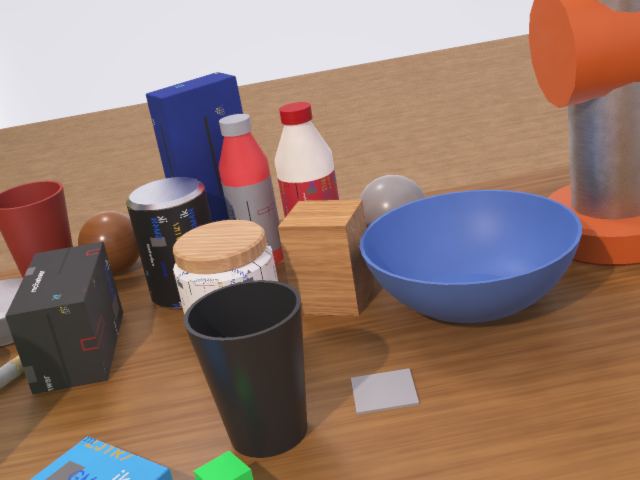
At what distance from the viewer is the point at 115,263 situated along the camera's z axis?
89.7 cm

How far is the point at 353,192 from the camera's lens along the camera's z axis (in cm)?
338.4

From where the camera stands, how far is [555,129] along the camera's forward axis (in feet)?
12.099

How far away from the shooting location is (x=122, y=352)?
2.533 ft

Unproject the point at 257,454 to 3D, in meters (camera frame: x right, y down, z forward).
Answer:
(-0.044, 0.149, 0.607)

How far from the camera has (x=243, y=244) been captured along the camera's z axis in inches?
27.91

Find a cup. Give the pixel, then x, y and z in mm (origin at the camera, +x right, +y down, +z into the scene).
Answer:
(34, 220), at (-285, -19, 870)

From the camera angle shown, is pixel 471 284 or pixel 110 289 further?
pixel 110 289

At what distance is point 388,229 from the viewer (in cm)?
79.8

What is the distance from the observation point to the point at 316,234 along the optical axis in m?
0.743

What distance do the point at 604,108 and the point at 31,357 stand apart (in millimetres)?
525

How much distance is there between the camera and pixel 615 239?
0.763 metres

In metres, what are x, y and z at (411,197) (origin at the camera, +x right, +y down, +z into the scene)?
(0.089, -0.041, 0.849)

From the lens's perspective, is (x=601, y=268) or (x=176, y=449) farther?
(x=601, y=268)

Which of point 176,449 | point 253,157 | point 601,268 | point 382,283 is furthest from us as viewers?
point 253,157

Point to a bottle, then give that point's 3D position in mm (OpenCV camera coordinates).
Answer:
[248, 180], at (-69, -58, 846)

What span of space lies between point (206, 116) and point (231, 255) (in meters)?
0.223

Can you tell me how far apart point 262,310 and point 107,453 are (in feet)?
0.474

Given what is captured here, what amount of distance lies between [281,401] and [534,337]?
225 millimetres
